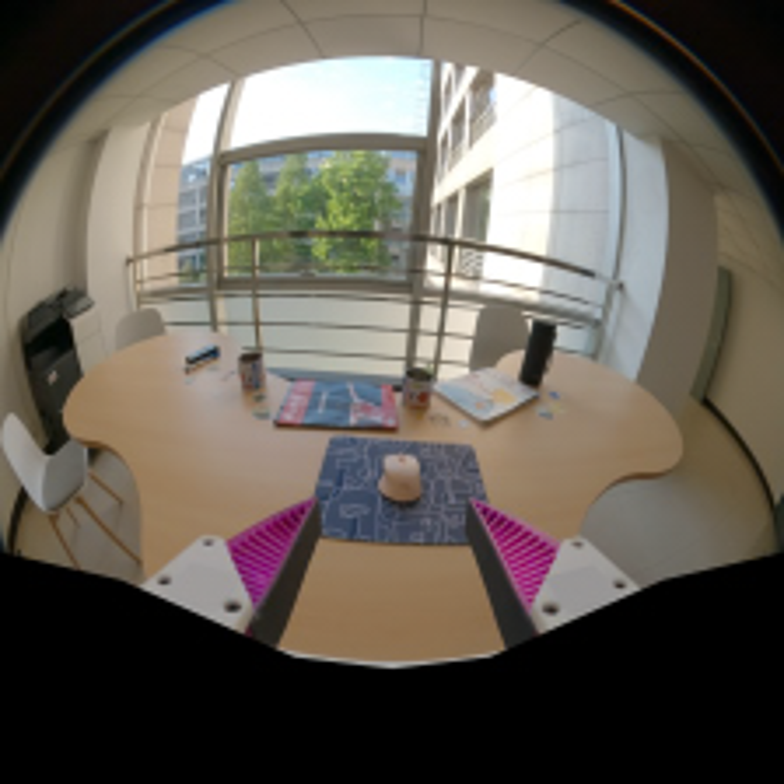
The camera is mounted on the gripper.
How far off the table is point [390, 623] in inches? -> 0.0 in
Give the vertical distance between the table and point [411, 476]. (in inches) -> 1.8 in
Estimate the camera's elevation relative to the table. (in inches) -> 16.3 in
